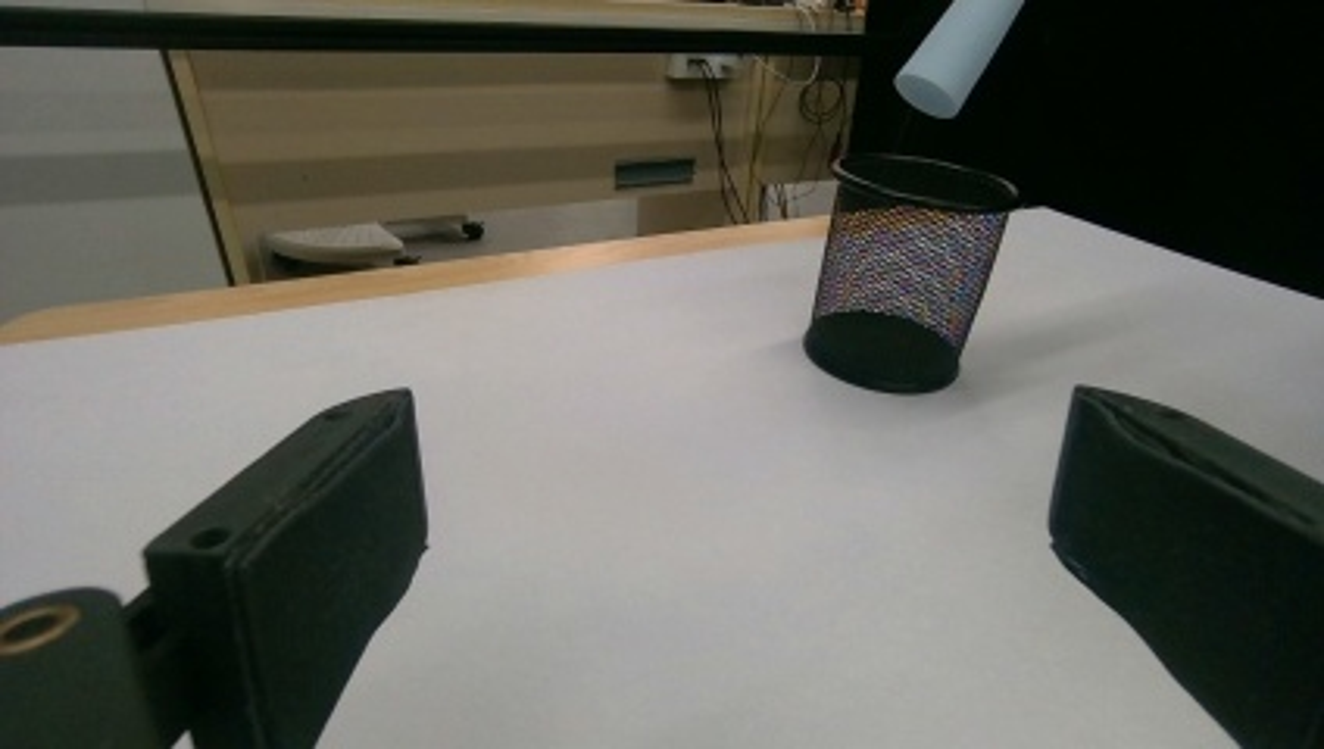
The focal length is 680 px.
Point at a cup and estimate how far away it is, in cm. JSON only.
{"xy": [904, 273], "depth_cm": 31.5}
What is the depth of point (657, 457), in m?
0.28
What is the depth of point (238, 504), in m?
0.06
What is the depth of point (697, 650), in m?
0.20
